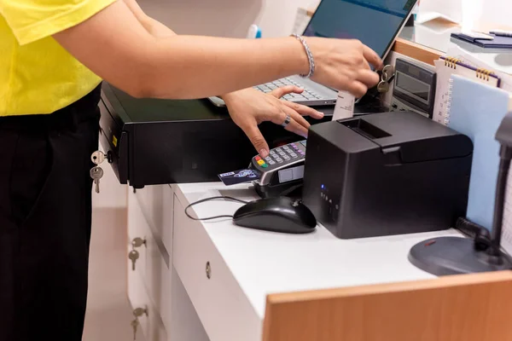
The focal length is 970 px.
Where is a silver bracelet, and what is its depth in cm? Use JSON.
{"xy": [308, 57], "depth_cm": 139.6}
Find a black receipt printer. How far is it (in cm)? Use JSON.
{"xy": [386, 175], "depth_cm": 141.2}
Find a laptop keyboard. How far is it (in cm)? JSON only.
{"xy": [289, 95], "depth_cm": 170.8}
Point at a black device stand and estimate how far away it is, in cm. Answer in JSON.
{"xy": [281, 189], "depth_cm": 155.6}
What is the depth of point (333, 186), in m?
1.433
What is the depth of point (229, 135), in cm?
161.1
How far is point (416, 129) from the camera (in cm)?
145.8
